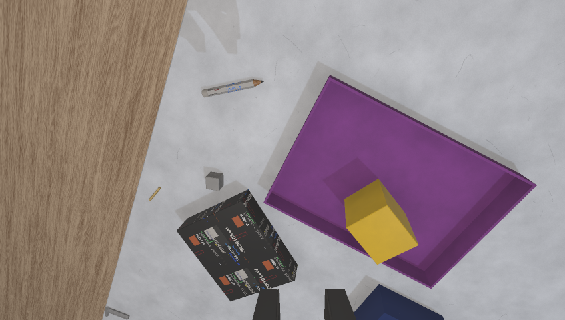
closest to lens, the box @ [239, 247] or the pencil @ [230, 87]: pencil
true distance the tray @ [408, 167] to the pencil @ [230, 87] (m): 0.264
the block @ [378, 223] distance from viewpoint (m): 0.335
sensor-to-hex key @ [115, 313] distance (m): 0.604
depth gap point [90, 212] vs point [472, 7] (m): 1.453
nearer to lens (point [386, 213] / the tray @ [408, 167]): point [386, 213]
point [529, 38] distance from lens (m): 0.306
